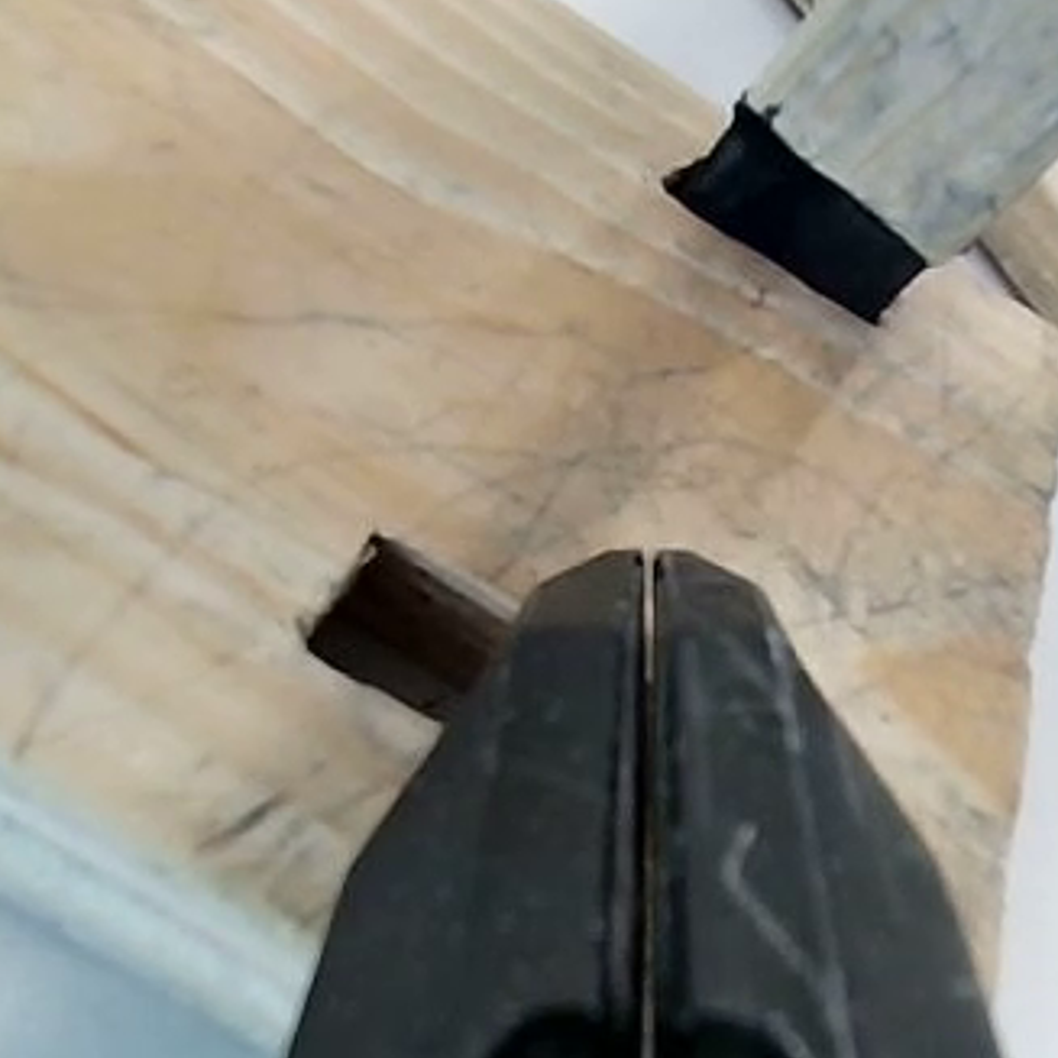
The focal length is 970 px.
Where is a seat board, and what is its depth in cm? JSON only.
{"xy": [43, 247], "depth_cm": 9.7}
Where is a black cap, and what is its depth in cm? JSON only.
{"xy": [816, 208], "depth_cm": 14.5}
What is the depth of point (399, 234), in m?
0.119
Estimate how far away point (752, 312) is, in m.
0.140
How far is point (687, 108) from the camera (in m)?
0.170
